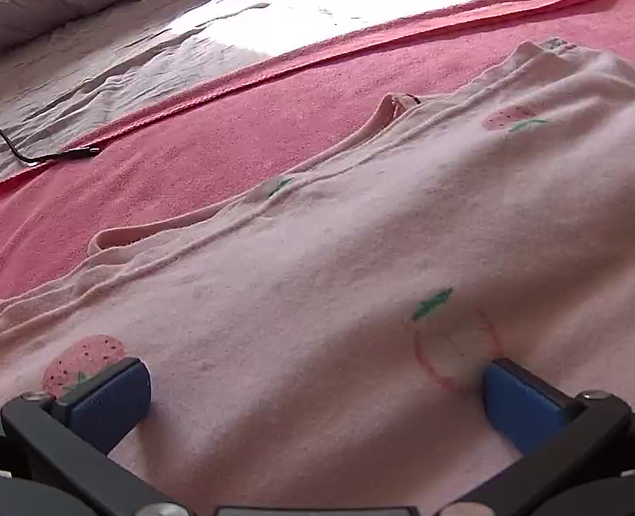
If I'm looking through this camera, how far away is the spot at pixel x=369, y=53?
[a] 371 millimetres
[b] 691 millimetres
a
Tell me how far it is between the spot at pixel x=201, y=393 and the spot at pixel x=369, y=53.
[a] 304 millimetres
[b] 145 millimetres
a
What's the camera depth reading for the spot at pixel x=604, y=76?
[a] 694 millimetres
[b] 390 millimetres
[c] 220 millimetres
c
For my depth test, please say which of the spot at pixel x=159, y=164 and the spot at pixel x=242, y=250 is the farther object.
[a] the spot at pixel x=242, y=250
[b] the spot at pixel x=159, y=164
b
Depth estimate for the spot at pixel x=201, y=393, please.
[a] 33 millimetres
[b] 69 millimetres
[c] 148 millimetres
c
